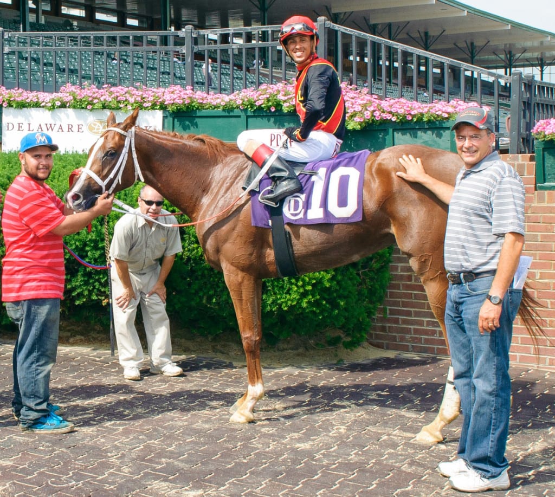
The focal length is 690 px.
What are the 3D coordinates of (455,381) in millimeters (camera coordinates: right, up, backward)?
(1037, -777, -3998)

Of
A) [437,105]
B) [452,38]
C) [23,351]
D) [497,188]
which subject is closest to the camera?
[497,188]

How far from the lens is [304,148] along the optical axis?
5.04 meters

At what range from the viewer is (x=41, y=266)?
482 centimetres

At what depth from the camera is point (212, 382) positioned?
6297mm

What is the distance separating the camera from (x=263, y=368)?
6852mm

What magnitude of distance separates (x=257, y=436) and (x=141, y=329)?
3.40m

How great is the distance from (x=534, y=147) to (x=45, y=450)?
6342 mm

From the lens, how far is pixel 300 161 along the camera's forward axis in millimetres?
5062

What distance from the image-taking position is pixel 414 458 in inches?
172

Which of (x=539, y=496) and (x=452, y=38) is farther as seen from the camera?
(x=452, y=38)

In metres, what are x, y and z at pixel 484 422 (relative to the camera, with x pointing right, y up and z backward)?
(1.13, -0.95, -3.73)

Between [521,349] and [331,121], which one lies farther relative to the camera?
[521,349]

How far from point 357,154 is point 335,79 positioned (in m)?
0.59

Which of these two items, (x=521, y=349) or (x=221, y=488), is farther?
(x=521, y=349)

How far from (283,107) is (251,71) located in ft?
32.3

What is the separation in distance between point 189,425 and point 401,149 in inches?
99.0

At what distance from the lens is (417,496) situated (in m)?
3.77

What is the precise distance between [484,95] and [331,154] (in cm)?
2242

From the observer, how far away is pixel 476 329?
3721 mm

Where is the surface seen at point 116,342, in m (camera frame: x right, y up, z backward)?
(-1.70, -1.00, -7.25)

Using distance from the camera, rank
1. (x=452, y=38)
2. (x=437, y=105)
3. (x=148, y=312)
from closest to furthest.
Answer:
(x=148, y=312) < (x=437, y=105) < (x=452, y=38)

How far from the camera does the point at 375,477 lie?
403cm
